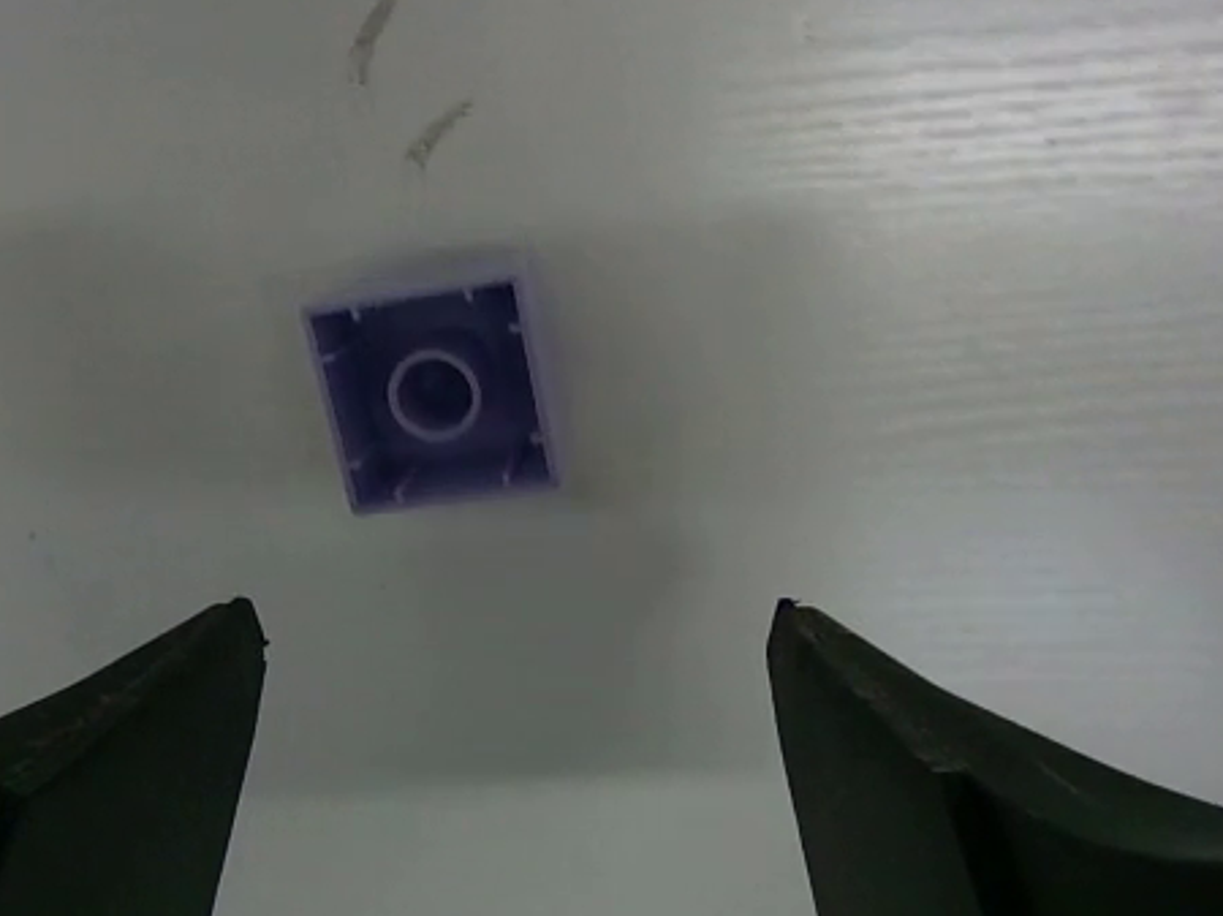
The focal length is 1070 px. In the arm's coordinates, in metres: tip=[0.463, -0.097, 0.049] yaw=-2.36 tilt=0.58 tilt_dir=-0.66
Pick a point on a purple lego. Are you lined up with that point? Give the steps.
Purple lego: at (430, 371)
Going straight down, the gripper lands at: (533, 547)
Gap right in the picture ≈ -0.013 m
Gap up in the picture ≈ 0.034 m
Picture right, in the arm's axes = (cos(yaw), sin(yaw)) = (cos(-2.36), sin(-2.36)) = (-0.710, -0.704)
Picture up, in the arm's axes = (-sin(yaw), cos(yaw)) = (0.704, -0.710)
Move = gap right × picture right + gap up × picture up = -0.013 × (-0.710, -0.704) + 0.034 × (0.704, -0.710) = (0.033, -0.015) m
Target = tip + move = (0.463, -0.097) + (0.033, -0.015) = (0.496, -0.112) m
Length of the move = √(0.033² + (-0.015)²) = 0.036 m
Lined up (within 0.02 m)? 0.036 ≥ 0.02, so no
